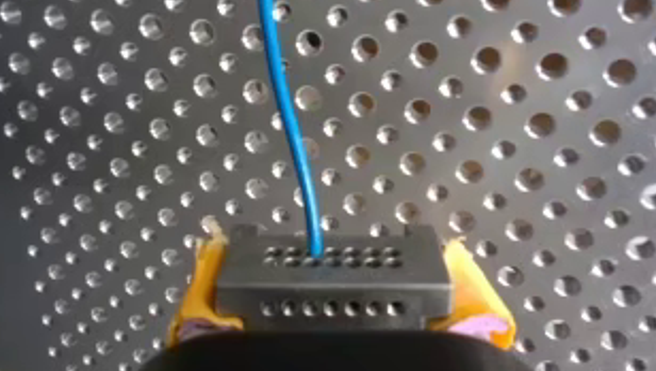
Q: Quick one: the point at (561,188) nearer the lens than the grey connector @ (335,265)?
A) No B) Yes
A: A) No
